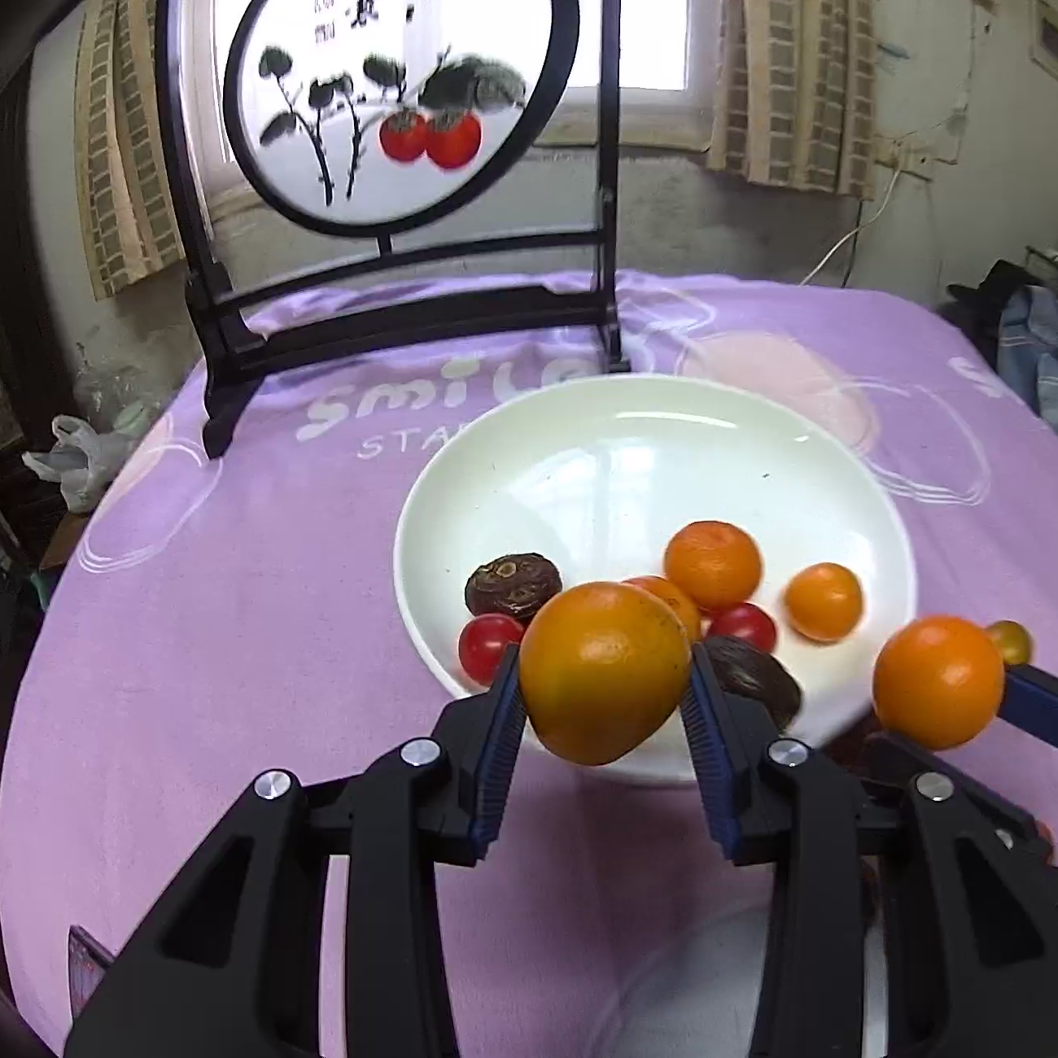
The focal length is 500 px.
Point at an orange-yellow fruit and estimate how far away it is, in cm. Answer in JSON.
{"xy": [607, 652], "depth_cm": 9.4}
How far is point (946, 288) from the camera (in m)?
0.959
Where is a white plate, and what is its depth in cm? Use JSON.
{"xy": [584, 472], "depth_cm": 29.3}
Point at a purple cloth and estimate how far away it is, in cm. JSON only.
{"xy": [223, 633], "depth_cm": 21.4}
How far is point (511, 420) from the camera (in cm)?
29.5
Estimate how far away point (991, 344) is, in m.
0.800
